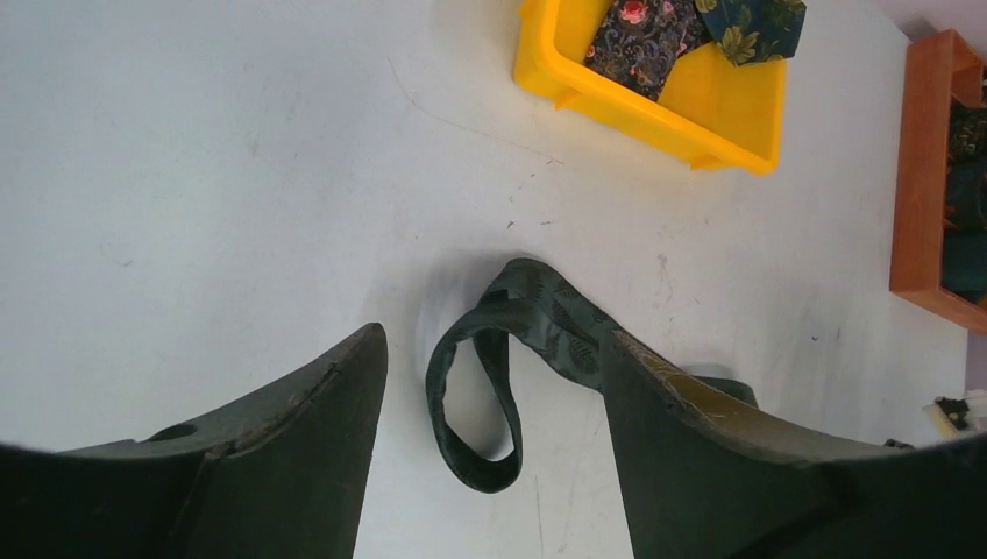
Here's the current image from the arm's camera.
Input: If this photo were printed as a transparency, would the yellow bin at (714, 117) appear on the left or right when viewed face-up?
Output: Right.
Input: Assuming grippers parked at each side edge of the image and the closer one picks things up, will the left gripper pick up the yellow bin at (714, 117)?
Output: No.
